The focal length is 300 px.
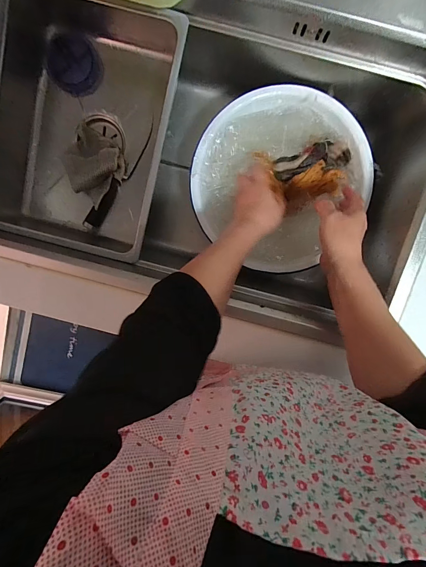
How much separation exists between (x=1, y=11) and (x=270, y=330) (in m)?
0.597

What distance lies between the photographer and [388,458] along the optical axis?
0.196m

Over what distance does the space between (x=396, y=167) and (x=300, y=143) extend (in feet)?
0.508

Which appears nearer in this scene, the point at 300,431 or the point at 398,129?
the point at 300,431

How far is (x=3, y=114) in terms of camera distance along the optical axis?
0.482 meters

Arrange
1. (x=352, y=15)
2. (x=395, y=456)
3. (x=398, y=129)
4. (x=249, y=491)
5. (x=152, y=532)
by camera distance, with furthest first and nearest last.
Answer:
(x=398, y=129) > (x=352, y=15) > (x=395, y=456) > (x=249, y=491) > (x=152, y=532)

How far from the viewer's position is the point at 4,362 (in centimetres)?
132.5

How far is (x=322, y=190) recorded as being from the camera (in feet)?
1.653

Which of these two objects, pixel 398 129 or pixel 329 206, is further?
pixel 398 129

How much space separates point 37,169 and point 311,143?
482 mm

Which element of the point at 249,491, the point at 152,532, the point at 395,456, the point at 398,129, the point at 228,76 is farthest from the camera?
the point at 228,76

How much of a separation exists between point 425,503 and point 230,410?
118 millimetres

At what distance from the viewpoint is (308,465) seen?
19.2 centimetres

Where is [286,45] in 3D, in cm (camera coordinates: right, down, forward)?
(10.2, -33.1, 41.5)

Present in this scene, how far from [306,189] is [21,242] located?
46.6 centimetres

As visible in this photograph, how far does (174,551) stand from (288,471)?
0.087 m

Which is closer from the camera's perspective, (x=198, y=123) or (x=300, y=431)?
(x=300, y=431)

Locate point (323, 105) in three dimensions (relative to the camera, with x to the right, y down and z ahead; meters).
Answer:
(0.176, -0.285, 0.478)

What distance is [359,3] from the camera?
1.150ft

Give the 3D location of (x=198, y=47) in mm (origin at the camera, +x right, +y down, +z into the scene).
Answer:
(-24, -404, 511)

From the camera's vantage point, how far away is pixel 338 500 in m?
0.172

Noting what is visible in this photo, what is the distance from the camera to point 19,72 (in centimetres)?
50.0

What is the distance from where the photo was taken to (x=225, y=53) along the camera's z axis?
51.7 cm
